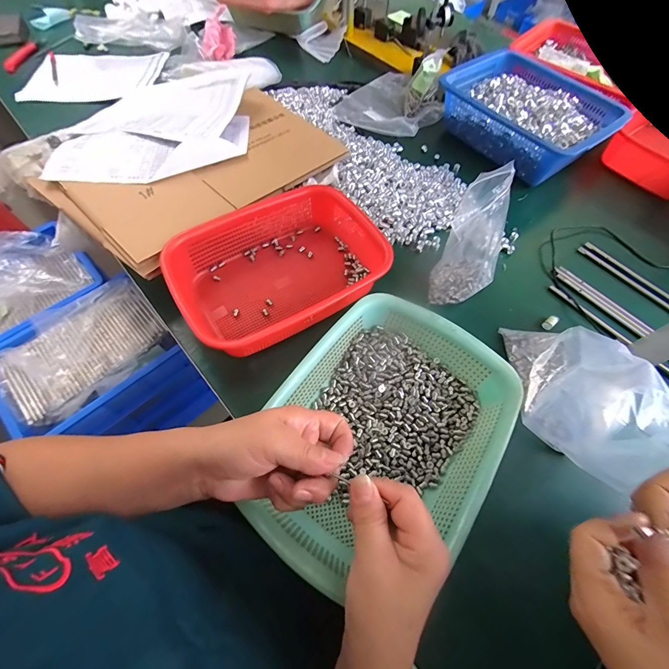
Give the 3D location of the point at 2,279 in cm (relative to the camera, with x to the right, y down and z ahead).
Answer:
(-81.6, -13.4, 82.5)

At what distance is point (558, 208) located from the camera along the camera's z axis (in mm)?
672

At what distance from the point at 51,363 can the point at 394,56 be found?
115.6cm

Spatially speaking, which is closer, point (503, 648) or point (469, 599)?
point (503, 648)

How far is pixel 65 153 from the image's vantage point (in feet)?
1.742

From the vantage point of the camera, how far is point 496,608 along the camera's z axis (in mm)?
394

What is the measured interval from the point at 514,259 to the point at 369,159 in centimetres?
33.1

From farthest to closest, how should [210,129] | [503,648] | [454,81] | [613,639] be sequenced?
[454,81] → [210,129] → [503,648] → [613,639]

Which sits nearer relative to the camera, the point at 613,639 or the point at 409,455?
the point at 613,639

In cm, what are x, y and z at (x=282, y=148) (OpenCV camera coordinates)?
(-9.2, -33.3, 60.1)

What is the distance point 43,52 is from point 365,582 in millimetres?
1262

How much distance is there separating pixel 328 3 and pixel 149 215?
2.896 feet

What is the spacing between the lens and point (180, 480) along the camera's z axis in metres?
0.262

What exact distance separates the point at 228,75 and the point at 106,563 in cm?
77.0

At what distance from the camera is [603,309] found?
520 millimetres

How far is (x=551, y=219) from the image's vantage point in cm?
65.3

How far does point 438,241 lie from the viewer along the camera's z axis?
0.583 metres

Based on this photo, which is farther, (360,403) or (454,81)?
(454,81)

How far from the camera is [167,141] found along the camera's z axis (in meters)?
0.558

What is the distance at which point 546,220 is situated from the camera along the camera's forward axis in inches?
25.40

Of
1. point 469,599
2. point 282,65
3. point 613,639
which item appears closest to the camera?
point 613,639

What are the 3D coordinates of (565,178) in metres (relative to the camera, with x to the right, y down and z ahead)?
(0.479, -0.323, 0.696)

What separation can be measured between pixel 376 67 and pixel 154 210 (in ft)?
2.535
